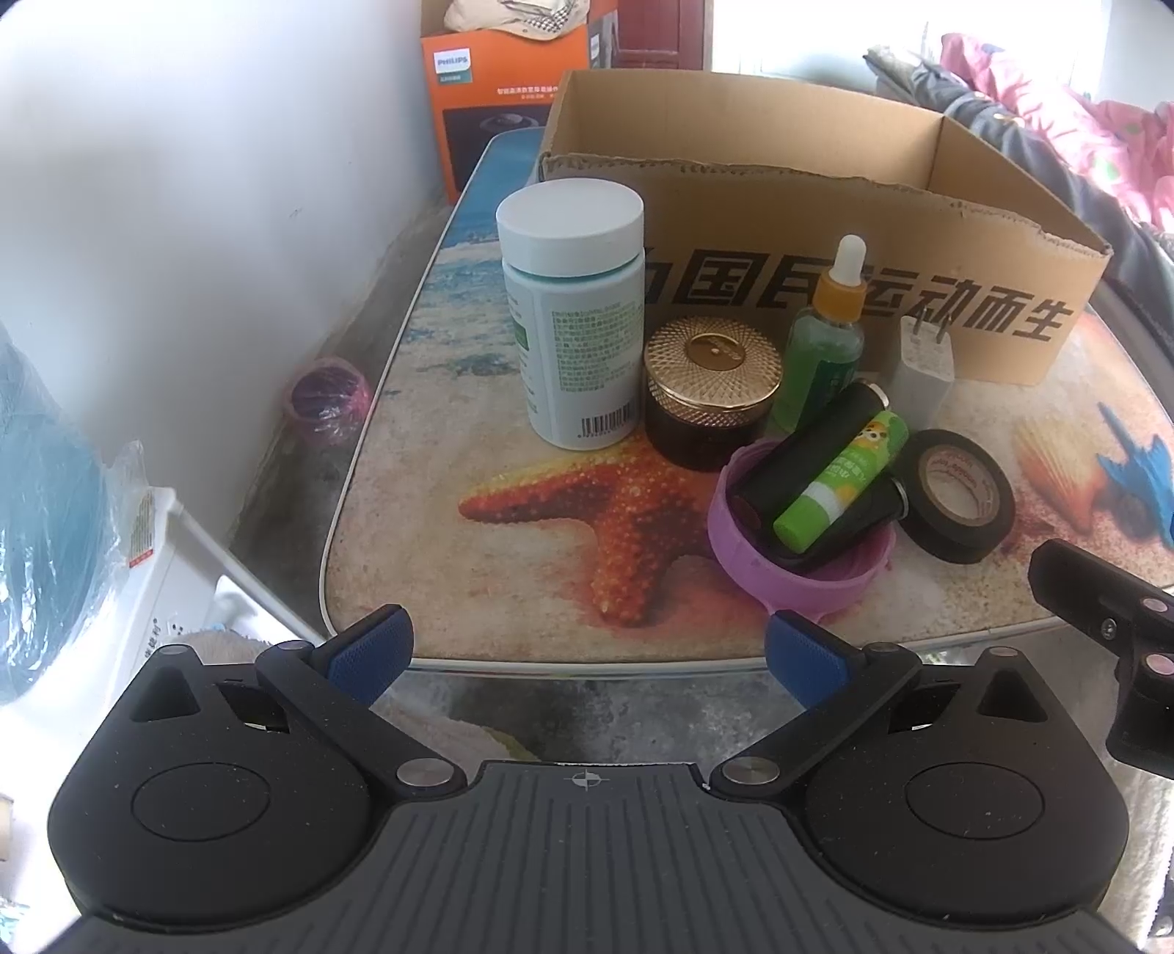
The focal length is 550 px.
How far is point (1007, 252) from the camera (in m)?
0.187
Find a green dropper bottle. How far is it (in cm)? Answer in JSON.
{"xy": [825, 343], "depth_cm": 20.1}
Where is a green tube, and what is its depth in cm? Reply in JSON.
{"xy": [829, 494], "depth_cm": 17.2}
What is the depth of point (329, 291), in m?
0.985
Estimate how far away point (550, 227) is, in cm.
16.1
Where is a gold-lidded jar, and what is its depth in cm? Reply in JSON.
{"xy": [715, 372], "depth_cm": 20.3}
